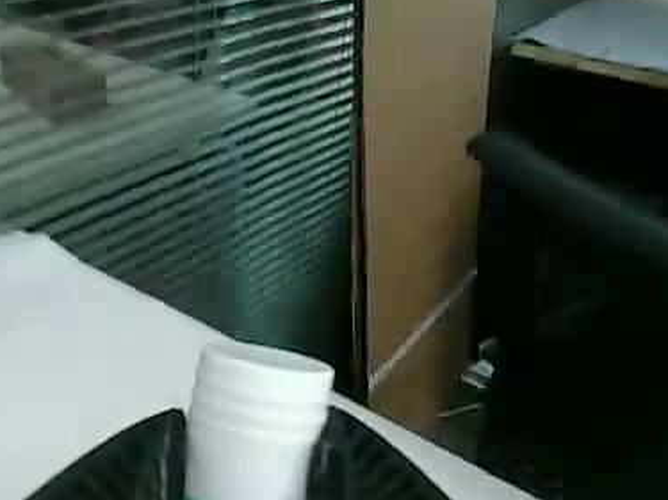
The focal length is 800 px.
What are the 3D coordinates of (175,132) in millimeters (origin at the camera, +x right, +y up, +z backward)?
(-198, 147, -1000)

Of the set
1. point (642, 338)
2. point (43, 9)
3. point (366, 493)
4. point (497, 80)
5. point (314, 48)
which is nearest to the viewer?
point (366, 493)

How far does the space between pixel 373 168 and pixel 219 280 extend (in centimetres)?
28.9

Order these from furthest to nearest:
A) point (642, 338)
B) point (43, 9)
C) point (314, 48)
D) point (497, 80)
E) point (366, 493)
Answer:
1. point (497, 80)
2. point (314, 48)
3. point (43, 9)
4. point (642, 338)
5. point (366, 493)

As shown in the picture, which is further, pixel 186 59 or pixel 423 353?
pixel 423 353

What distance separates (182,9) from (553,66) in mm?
826

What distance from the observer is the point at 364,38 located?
1112 millimetres

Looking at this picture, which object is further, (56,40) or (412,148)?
(412,148)

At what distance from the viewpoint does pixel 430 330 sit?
1577mm

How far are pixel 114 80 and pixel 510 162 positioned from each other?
50.0 cm

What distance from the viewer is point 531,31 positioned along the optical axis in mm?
1639

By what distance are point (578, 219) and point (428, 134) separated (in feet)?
2.670

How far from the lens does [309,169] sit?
125.8cm

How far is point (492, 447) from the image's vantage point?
0.765 meters

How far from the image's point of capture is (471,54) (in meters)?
1.398

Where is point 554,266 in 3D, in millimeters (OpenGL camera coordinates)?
(165, -13, -622)

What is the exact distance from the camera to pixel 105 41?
0.874m

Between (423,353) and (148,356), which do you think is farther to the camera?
(423,353)

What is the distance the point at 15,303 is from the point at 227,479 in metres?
0.658

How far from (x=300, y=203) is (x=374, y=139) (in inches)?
6.03

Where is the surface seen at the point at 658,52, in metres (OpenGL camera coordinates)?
(0.589, 0.359, -1.559)

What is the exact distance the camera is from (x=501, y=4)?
1.532 metres

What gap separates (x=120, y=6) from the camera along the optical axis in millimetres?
876
